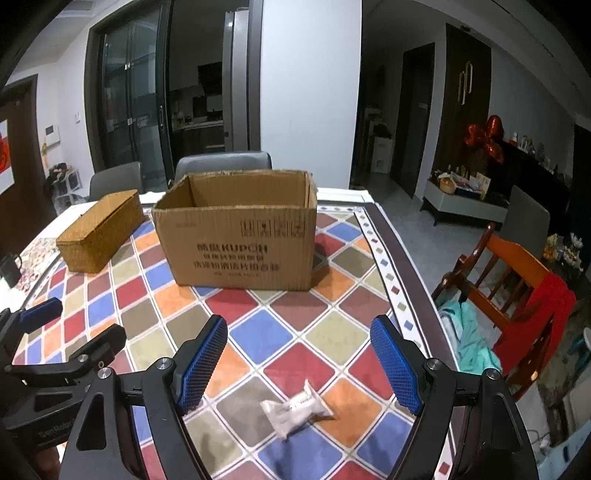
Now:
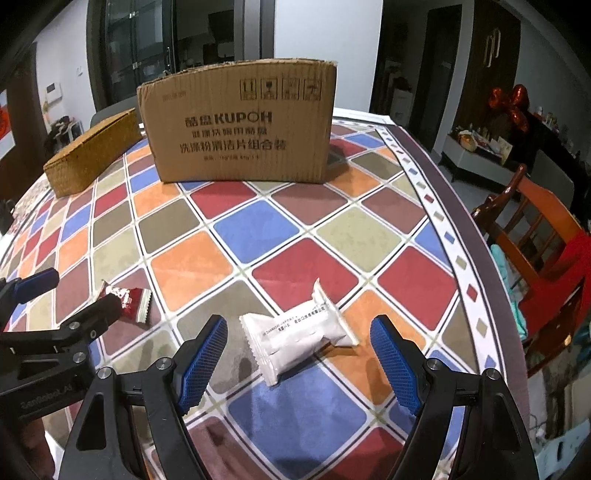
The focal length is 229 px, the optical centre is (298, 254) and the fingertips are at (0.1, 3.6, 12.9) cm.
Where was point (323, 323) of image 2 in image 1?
[311, 405]
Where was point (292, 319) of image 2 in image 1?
[293, 404]
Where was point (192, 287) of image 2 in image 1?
[222, 381]
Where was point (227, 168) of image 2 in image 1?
[233, 280]
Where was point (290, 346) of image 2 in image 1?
[293, 418]
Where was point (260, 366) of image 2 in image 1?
[275, 430]
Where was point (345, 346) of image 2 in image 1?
[326, 416]
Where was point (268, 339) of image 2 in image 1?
[279, 415]
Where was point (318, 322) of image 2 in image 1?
[309, 405]
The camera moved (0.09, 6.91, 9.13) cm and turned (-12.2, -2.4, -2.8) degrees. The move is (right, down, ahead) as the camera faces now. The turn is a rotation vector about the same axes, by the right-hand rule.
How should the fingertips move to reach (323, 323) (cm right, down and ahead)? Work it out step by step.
In image 1: (311, 405)
Lens distortion: too large to triangulate
Depth ≈ 13.0 cm
Right of the camera ≈ 1.5 cm
Down from the camera ≈ 4.1 cm
Offset = (right, down, depth) − fingertips = (1.5, 4.1, 13.0) − (0.1, 3.6, 12.9) = (1.4, 0.5, 0.1) cm
If I closed now, would that point be between the fingertips? yes
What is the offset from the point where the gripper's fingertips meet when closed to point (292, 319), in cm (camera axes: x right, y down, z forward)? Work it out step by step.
In image 1: (293, 404)
Lens distortion: too large to triangulate
Depth ≈ 13.3 cm
Right of the camera = (x − centre x) × depth ÷ focal length = (292 − 298) × 13.3 ÷ 229 = -0.3 cm
Down from the camera = (y − centre y) × depth ÷ focal length = (319 − 254) × 13.3 ÷ 229 = 3.8 cm
Offset = (right, down, depth) − fingertips = (-0.3, 3.8, 13.3) − (0.1, 3.6, 12.9) = (-0.4, 0.2, 0.4) cm
If I closed now, would that point be between the fingertips? yes
